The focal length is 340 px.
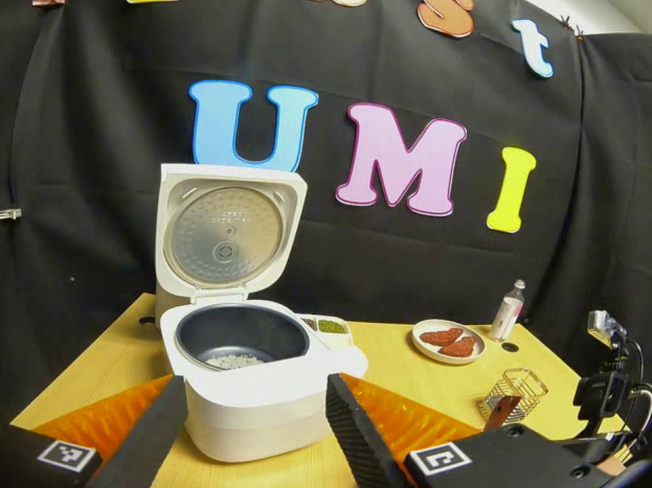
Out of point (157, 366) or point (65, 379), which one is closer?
point (65, 379)

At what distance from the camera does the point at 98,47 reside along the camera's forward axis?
22.81 inches

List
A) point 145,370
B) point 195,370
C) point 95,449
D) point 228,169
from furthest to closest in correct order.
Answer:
1. point 145,370
2. point 228,169
3. point 195,370
4. point 95,449

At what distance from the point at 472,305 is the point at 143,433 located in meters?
1.098

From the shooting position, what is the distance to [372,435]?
0.097 m

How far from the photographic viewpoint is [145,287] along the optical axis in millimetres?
825

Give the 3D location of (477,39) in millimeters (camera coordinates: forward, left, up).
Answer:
(774, -520, 688)

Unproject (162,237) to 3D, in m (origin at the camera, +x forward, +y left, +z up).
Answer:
(0.446, 0.237, 0.009)

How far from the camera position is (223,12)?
0.637 meters

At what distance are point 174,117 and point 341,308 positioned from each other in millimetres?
741

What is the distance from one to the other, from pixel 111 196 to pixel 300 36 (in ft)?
2.274

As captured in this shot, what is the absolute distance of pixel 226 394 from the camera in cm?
30.5

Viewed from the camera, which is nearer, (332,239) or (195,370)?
(195,370)

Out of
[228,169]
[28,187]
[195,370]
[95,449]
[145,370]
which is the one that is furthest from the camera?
[28,187]

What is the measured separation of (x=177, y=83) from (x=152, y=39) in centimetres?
17.0

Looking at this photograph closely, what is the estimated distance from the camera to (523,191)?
95.3 centimetres

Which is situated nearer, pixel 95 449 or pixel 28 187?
pixel 95 449

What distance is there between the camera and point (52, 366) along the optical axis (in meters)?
0.748

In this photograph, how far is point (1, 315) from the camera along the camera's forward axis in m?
0.570

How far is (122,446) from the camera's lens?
2.80 inches

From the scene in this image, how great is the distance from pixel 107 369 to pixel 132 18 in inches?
38.03

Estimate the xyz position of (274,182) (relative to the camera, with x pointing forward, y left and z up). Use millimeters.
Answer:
(479, 74, 103)

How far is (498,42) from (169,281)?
119.3 centimetres
